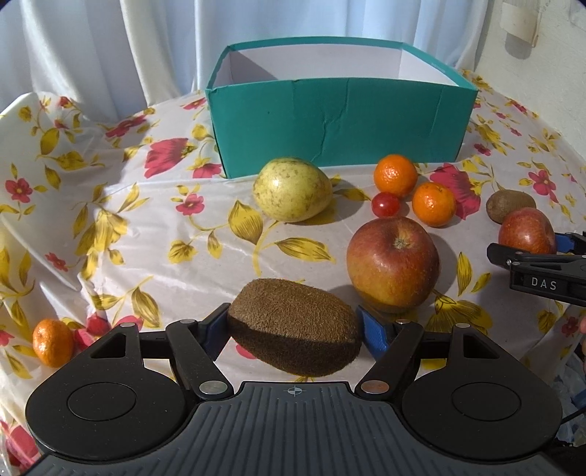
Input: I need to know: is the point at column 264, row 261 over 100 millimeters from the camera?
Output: Yes.
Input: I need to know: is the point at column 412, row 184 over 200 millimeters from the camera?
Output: Yes.
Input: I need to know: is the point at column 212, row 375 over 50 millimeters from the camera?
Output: Yes.
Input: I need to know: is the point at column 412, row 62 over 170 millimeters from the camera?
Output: Yes.
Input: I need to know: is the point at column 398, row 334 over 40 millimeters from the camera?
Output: Yes.
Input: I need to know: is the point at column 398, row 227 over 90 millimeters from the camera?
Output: Yes.
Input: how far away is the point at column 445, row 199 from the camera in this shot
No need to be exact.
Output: 221 millimeters.
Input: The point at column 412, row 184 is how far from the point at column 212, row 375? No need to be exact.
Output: 241 millimeters.
